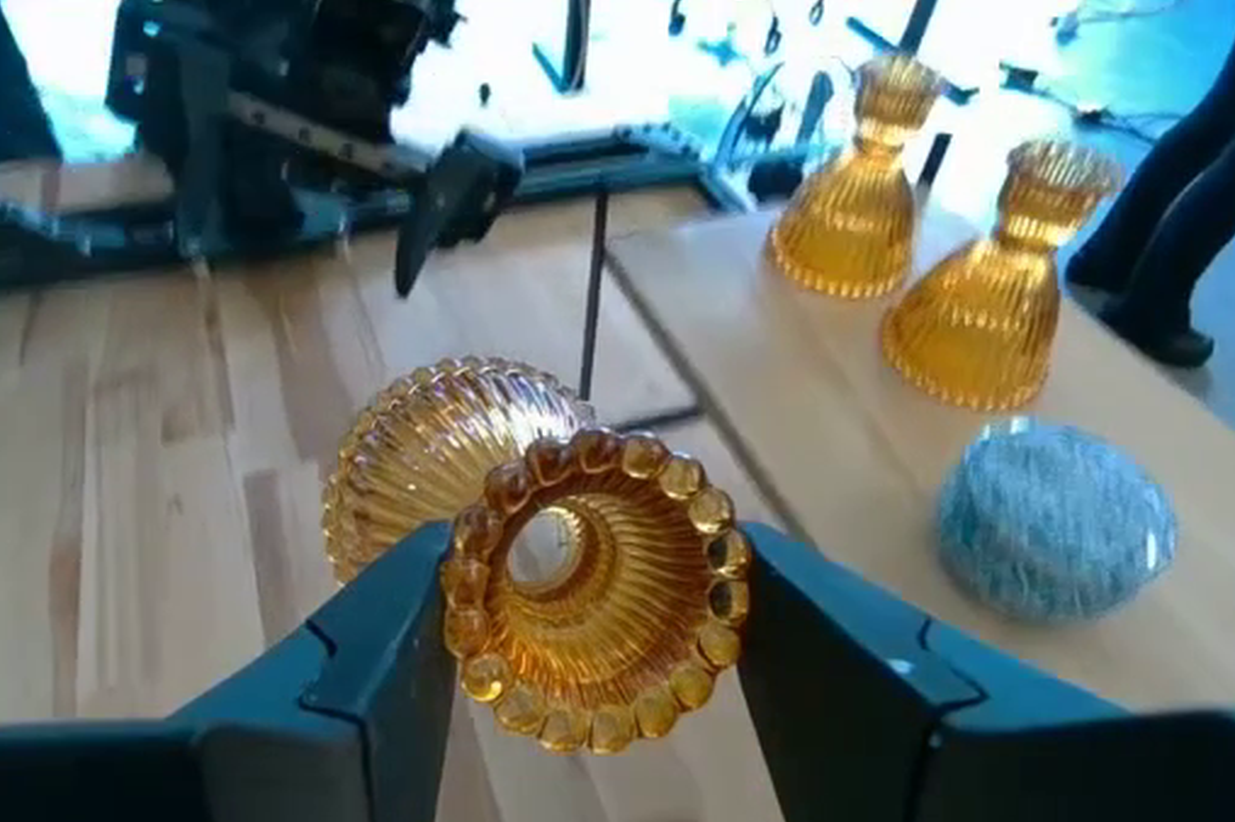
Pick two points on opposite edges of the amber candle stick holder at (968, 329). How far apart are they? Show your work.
Physical span ≈ 10.4 cm
Edges: (945, 401), (1041, 141)
Span in the image = √((1041 - 945)² + (401 - 141)²) = 277 px
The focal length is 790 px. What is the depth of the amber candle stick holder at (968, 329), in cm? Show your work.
Distance = focal length · physical span / span in the image = 790 · 10.4 / 277 = 29.7 cm
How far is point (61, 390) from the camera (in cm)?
51.0
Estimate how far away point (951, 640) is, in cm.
7.0
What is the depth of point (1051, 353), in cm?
34.6
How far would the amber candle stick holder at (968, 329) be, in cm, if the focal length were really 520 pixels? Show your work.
Distance = focal length · physical span / span in the image = 520 · 10.4 / 277 = 19.5 cm
